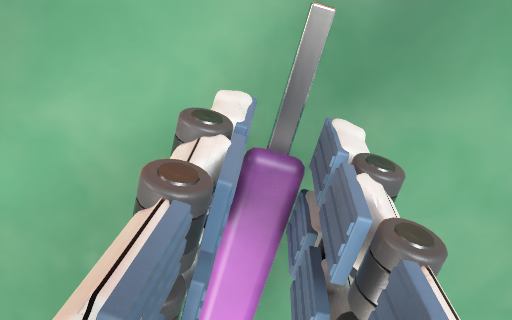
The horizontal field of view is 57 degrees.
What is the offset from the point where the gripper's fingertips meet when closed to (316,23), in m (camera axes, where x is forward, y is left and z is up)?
(-0.004, -0.014, 0.053)

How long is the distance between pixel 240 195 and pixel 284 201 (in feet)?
0.050

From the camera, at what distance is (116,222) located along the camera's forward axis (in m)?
0.235

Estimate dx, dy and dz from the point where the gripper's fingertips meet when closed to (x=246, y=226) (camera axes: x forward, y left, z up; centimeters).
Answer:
(2.1, 0.8, -1.2)

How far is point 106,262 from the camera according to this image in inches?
2.95

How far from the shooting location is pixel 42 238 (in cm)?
24.1

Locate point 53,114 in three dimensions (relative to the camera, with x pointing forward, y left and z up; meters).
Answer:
(0.212, 0.090, 0.020)

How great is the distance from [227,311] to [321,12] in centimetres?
11.7

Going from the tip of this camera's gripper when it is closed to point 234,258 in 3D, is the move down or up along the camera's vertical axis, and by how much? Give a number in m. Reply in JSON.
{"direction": "down", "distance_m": 0.025}

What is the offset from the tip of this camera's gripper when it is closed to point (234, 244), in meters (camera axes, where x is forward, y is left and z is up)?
(0.025, 0.013, -0.019)

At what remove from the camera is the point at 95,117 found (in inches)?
8.33

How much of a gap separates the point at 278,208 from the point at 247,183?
14 millimetres

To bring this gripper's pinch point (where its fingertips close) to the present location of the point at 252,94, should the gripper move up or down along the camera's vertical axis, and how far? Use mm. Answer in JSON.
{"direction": "up", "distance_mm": 39}

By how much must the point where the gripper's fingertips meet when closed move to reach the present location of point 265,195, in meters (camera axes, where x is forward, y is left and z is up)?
(0.015, 0.001, -0.001)

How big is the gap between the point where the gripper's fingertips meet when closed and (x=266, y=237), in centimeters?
2.8

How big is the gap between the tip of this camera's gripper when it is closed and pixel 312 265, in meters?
0.027

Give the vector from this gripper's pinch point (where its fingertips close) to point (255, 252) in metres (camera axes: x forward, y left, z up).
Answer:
(0.026, 0.005, -0.022)

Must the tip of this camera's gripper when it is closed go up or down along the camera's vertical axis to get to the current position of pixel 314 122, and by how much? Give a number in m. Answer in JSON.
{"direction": "up", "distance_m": 0.028}

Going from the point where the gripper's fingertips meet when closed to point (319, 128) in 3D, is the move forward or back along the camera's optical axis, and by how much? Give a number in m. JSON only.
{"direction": "forward", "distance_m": 0.060}

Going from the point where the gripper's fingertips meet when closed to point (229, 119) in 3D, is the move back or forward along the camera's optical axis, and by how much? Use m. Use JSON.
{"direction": "back", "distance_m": 0.019}
